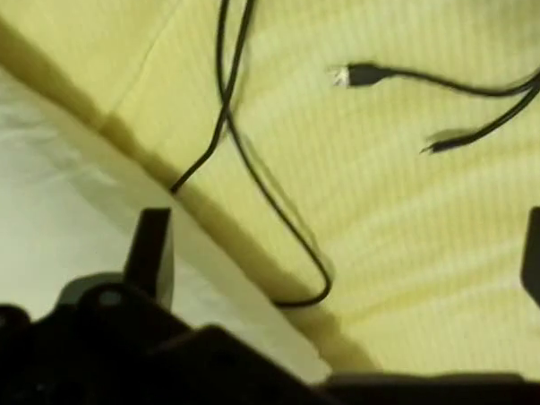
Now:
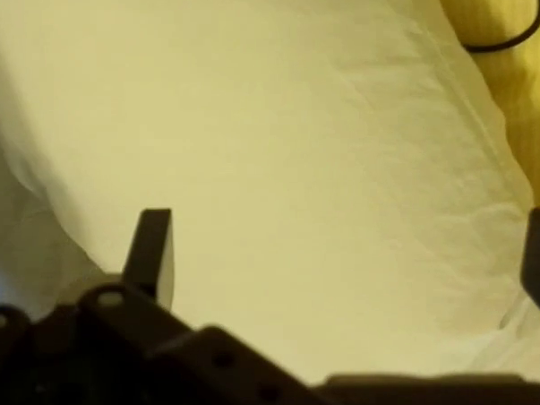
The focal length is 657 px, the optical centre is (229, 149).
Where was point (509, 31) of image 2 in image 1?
[312, 292]
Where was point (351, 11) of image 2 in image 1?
hidden
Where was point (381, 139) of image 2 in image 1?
out of view
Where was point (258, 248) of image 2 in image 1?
out of view
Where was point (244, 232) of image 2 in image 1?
out of view
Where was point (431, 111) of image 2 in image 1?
hidden
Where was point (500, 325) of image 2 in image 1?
out of view
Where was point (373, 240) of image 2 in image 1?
out of view
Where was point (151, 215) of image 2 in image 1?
on the gripper
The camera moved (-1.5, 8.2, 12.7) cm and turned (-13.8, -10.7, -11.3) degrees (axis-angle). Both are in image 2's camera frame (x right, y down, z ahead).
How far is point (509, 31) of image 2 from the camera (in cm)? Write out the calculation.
In image 1: (312, 292)
Lens distortion: small
With the camera's turn undone = (312, 292) rotated by (13.8, 10.7, 11.3) degrees = (422, 160)
Disparity in y = 160 − 31 = 129 px
Pixels from centre = 160 − 149 = 11 px
Depth = (focal length × move down − pixels from centre × move ahead) ÷ disparity = (657 × 8.2 − 11 × 12.7) ÷ 129 = (5387.4 − 139.7) ÷ 129 = 5247.7 ÷ 129 = 40.7 cm
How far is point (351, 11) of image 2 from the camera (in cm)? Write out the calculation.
In image 1: hidden, so can't triangulate
Depth by eye ≈ 32.4 cm
